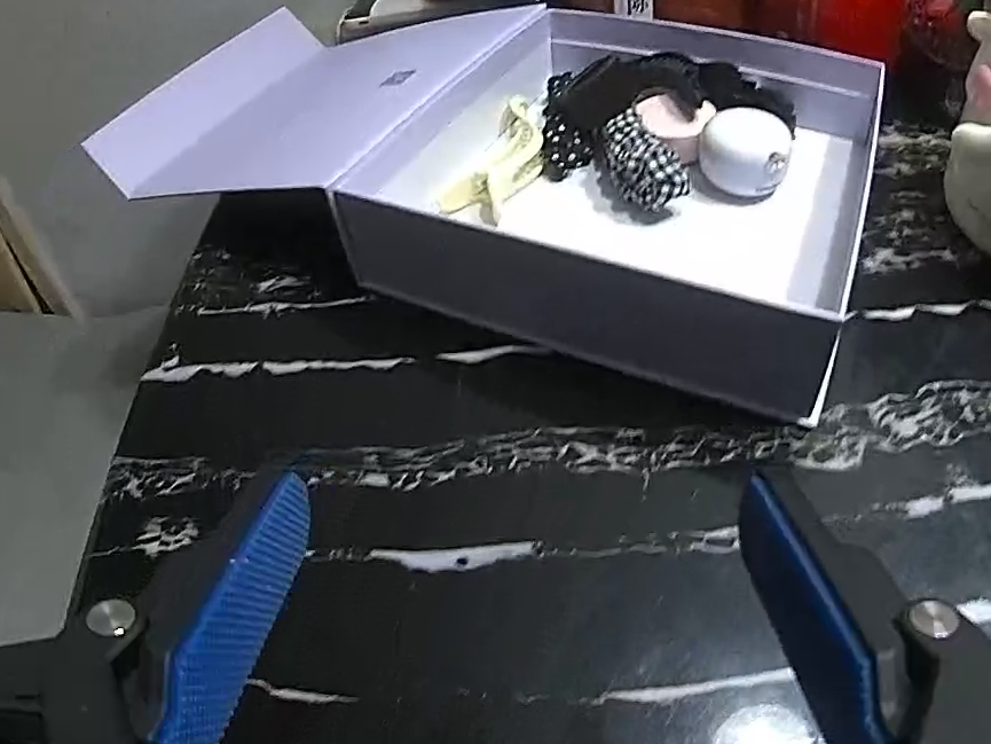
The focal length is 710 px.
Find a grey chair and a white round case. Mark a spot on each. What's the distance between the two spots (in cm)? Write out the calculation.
Grey chair: pixel (5, 445), depth ≈ 60.9 cm
White round case: pixel (741, 151), depth ≈ 34.3 cm
Gap across the image ≈ 73.0 cm
Depth gap = 60.9 − 34.3 = 26.6 cm
Distance = √(gap across the image² + depth gap²) = √(73.0² + 26.6²) = 77.7 cm
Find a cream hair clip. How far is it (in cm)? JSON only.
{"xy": [487, 172], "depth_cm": 36.7}
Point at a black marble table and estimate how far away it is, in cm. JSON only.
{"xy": [550, 499], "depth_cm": 25.2}
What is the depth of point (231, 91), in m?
0.50
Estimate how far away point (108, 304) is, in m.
0.82
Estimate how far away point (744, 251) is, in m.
0.34
